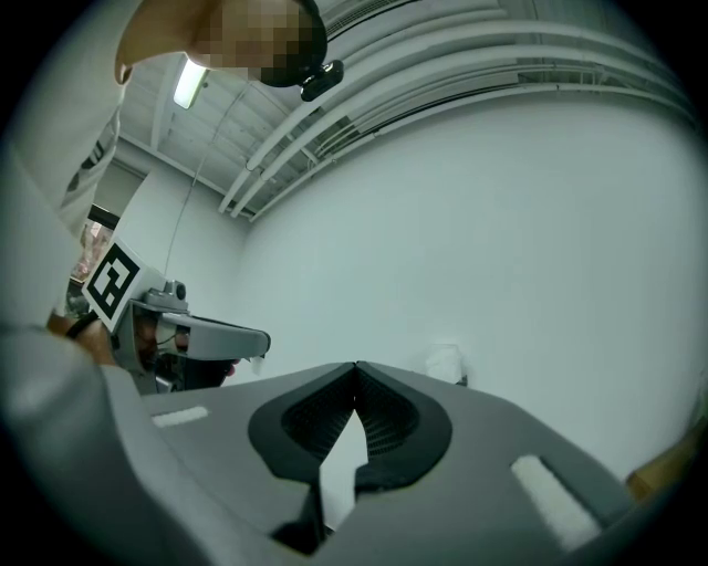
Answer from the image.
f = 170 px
1. How far would I have to move to get from the surface at 324,280 to the surface at 288,220 in a straight line?
Approx. 87.1 cm
2. What depth does the camera see the surface at 324,280 at?
Approx. 87.1 cm
3. Is the surface at 294,344 out past 110 cm from the camera?
No
4. How far off is the surface at 288,220 from whoever took this picture?
Approx. 139.2 cm
5. Given 100 cm, is the surface at 490,272 nearer the camera than that?
Yes
6. Not the pixel distance, the real one: how far is the surface at 437,161 from the surface at 490,272?
Approx. 63.5 cm
